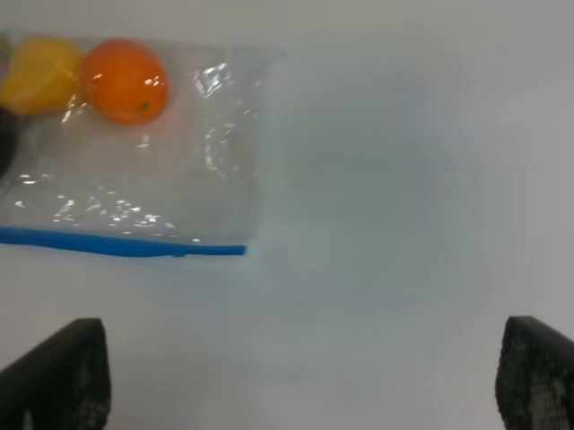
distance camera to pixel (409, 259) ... 0.430 meters
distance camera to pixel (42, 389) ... 0.091 meters
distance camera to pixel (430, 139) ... 0.481 meters
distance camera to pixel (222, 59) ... 0.559 meters
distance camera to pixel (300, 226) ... 0.458 meters
